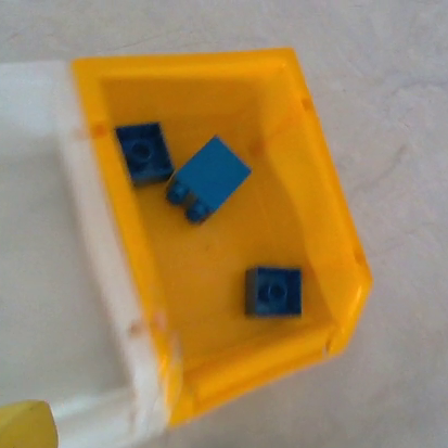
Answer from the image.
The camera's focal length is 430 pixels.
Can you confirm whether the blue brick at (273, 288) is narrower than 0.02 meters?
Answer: no
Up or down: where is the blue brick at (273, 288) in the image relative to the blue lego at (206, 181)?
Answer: down
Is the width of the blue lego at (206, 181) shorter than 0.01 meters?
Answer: no
